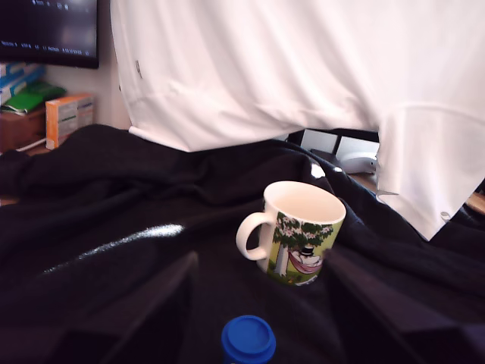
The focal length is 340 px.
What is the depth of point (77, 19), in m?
0.484
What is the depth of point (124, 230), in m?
0.368
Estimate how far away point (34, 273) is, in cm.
29.0
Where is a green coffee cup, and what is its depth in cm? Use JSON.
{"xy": [304, 236], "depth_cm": 30.7}
